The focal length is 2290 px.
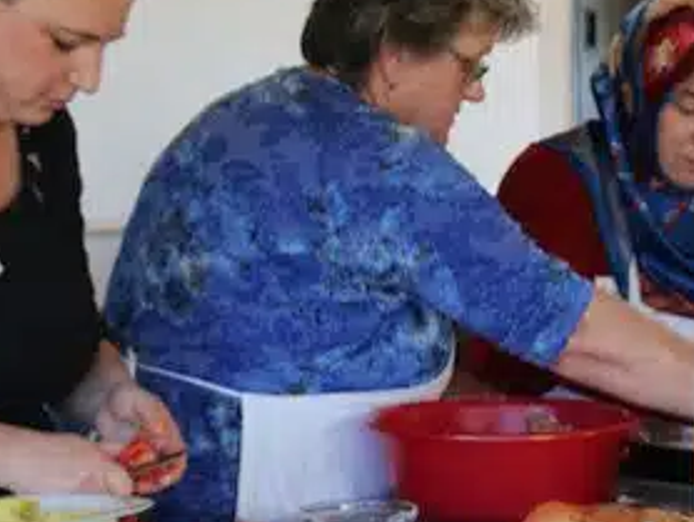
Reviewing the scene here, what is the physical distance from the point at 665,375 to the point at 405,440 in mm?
294

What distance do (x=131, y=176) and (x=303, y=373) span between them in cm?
165

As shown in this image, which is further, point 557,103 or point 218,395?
point 557,103

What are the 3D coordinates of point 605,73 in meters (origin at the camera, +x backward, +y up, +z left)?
(-3.34, 0.27, -0.38)

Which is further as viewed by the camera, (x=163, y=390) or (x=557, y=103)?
(x=557, y=103)

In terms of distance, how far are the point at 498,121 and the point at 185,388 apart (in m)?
2.34

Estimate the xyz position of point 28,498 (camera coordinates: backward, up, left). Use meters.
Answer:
(-2.08, -0.21, 0.29)

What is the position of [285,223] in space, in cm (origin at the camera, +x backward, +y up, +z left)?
(-255, 4, 7)

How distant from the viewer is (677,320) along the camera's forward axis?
3.13 m

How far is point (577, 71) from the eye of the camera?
5966 mm

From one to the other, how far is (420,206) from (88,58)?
447mm

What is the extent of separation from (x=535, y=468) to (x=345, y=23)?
57 centimetres

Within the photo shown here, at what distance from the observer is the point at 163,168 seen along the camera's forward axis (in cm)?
270

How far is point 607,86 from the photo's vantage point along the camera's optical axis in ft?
10.9

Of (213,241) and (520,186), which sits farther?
(520,186)

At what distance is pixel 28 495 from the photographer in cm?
210

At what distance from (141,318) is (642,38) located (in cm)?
97

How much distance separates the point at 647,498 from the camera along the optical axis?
2.68m

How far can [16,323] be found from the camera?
2333 millimetres

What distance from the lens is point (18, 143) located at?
2.43 meters

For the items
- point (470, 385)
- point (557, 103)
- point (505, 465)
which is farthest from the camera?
point (557, 103)

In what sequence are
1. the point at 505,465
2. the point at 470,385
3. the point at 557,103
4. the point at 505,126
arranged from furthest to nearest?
the point at 557,103, the point at 505,126, the point at 470,385, the point at 505,465

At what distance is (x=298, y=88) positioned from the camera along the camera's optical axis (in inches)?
103
